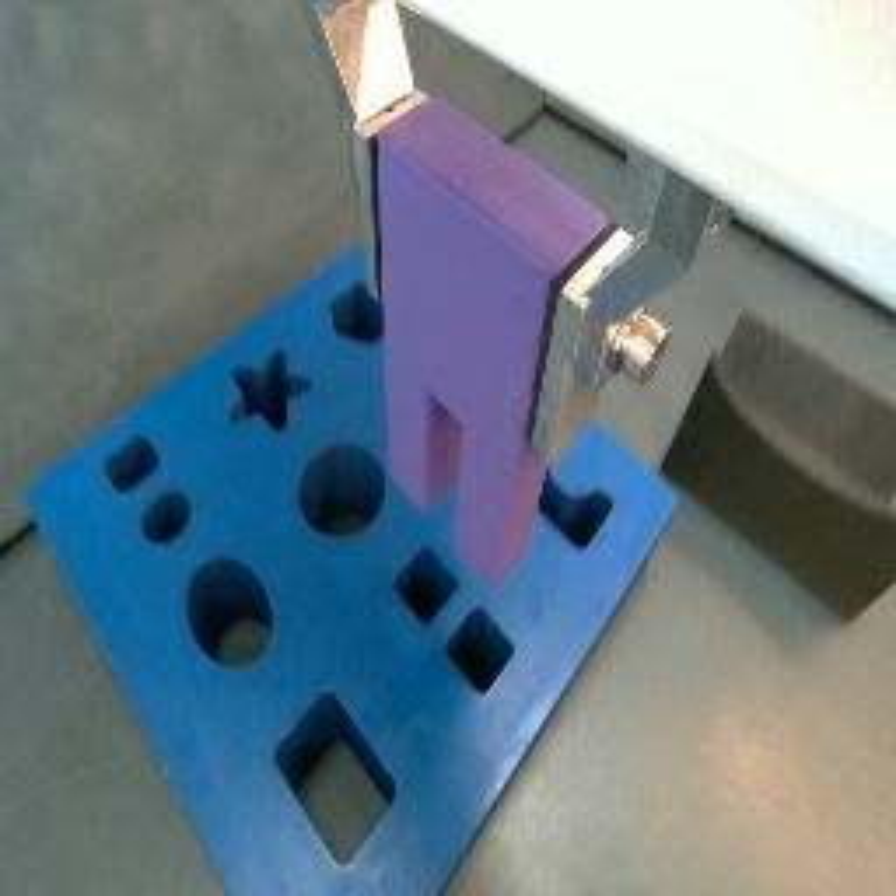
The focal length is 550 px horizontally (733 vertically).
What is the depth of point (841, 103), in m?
0.061
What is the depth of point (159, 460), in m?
0.272
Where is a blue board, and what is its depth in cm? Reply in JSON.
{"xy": [246, 498], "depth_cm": 26.3}
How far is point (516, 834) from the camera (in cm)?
24.2
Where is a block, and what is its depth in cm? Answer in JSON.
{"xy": [481, 239], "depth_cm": 12.1}
